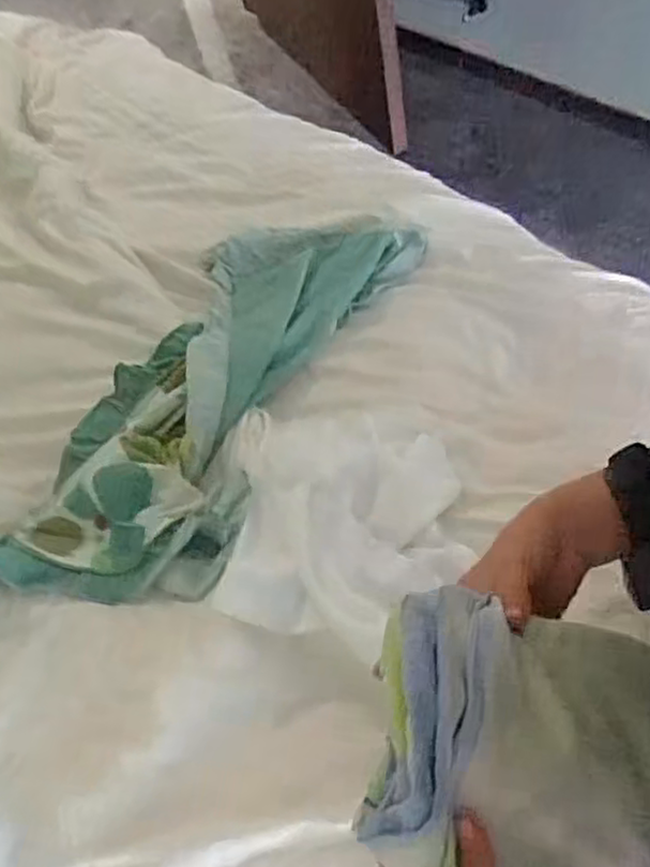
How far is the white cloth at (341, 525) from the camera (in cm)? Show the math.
Endpoints: (231, 555), (473, 555)
True size ≈ 28.2 cm
Size in the image = 473 − 231 = 242 px
Focal length ≈ 740 px
Distance from the camera = focal length × true size / size in the image = 740 × 28.2 / 242 = 86.2 cm
